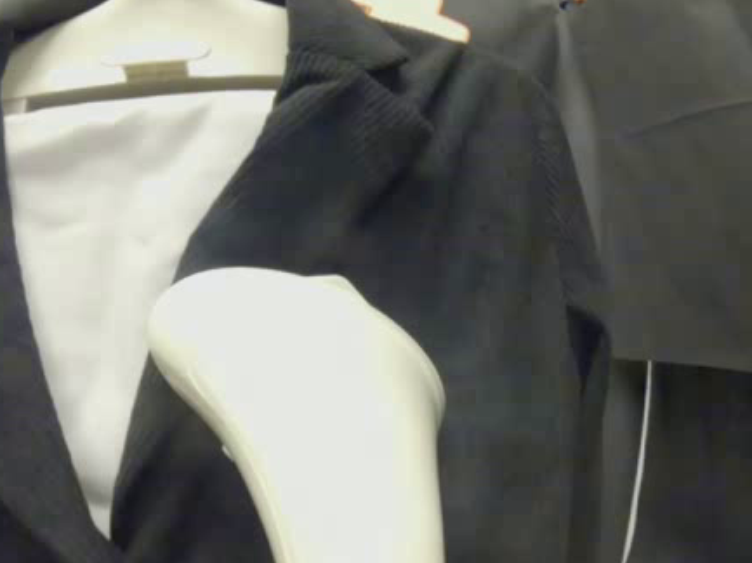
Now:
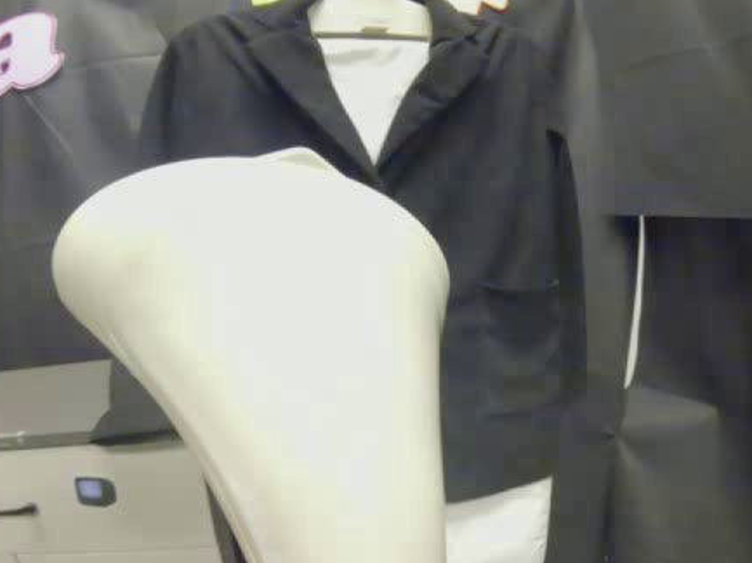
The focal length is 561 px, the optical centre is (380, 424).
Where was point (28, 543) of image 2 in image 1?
out of view
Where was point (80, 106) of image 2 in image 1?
hidden
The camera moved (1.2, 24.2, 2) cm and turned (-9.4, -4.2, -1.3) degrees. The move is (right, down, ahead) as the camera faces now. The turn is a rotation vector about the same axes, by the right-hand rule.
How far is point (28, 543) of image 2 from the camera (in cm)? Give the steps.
Same point in image 1: out of view, so can't triangulate
Estimated depth ≈ 52.1 cm
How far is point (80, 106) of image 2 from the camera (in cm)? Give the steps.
Same point in image 1: hidden, so can't triangulate
Estimated depth ≈ 52.6 cm
